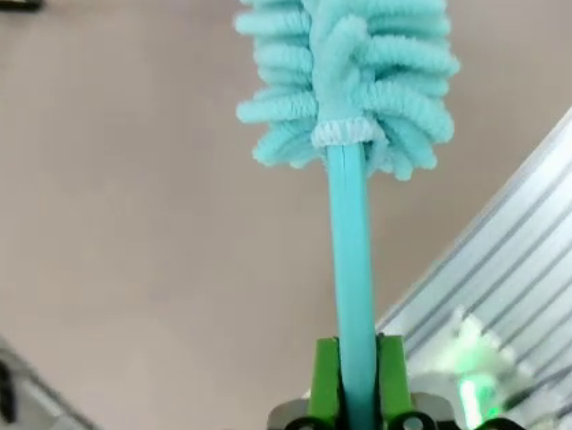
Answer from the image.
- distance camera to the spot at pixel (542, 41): 297 millimetres
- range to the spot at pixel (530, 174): 460 millimetres
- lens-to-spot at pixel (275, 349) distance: 415 millimetres
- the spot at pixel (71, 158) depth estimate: 413 millimetres
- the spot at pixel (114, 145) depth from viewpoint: 399 millimetres
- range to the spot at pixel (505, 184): 331 millimetres
